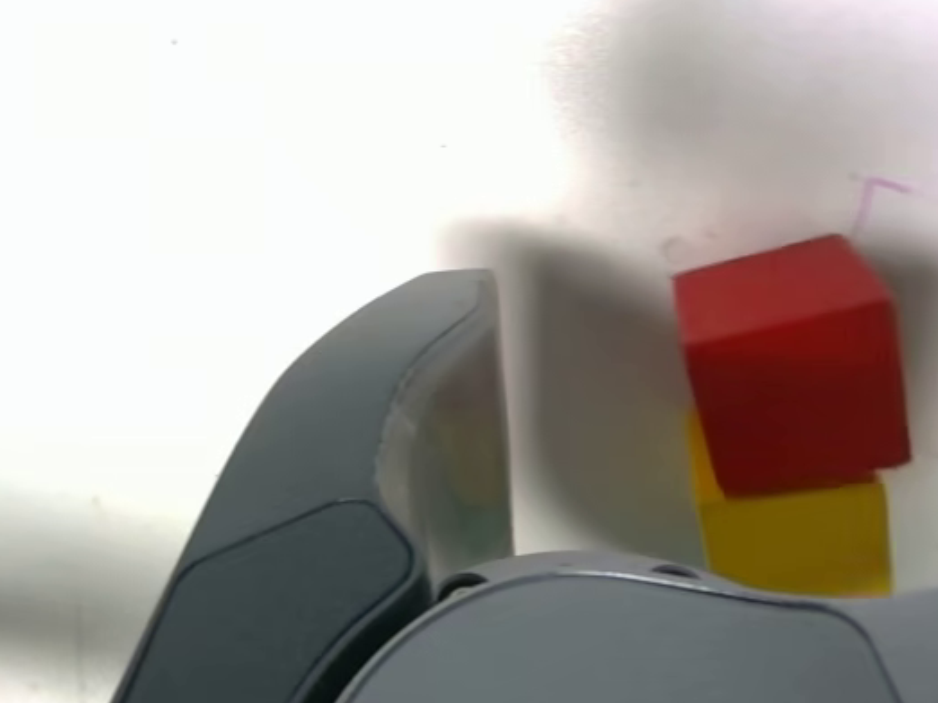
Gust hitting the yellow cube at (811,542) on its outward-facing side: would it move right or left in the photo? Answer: left
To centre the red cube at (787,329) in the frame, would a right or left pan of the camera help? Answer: right
